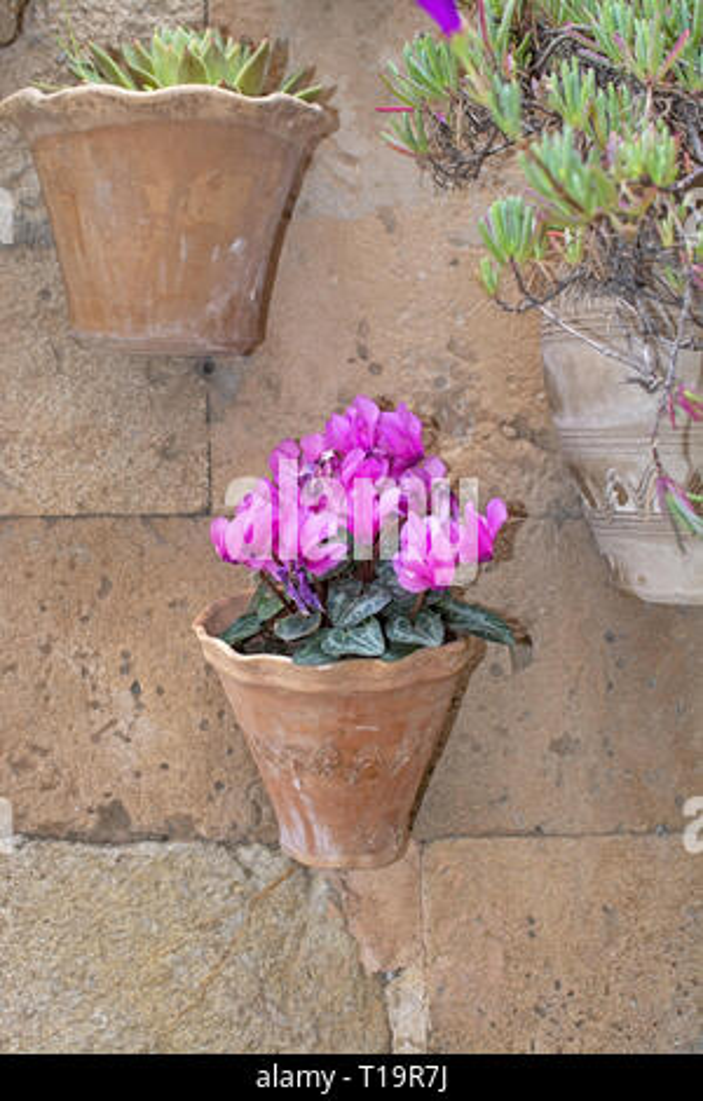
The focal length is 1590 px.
Checking: how far is the pot rim located at column 340, row 668 from my camera right now?
[A] 71.2 cm
[B] 105.9 cm
B
30 cm: is the terracotta pot with cyclamen located at column 350, row 631 wider than that?
[A] No
[B] Yes
A
What is the true length of the terracotta pot with cyclamen located at column 350, row 631, not its size in pixels?
[A] 32.0 cm
[B] 15.7 cm
[C] 134.0 cm
[D] 65.5 cm
A
